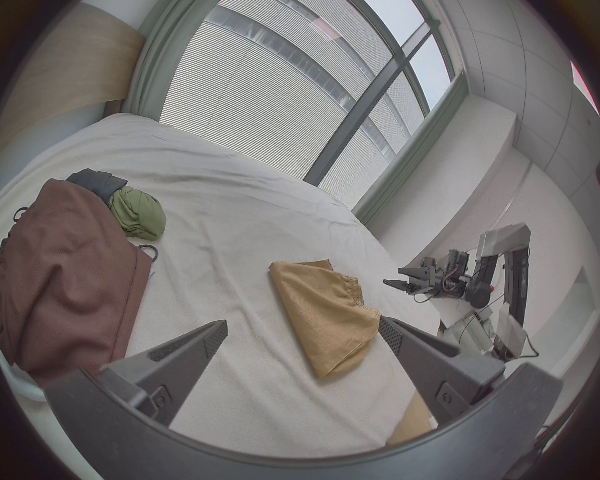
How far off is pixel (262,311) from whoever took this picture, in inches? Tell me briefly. In camera coordinates, pixel (262,311) has a depth of 10.8 inches.
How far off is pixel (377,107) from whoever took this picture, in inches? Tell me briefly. In camera coordinates, pixel (377,107) has a depth of 46.4 inches.
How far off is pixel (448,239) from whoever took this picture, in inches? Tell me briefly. In camera coordinates, pixel (448,239) has a depth of 70.2 inches.
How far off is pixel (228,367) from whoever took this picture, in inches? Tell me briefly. In camera coordinates, pixel (228,367) has a depth of 6.8 inches.
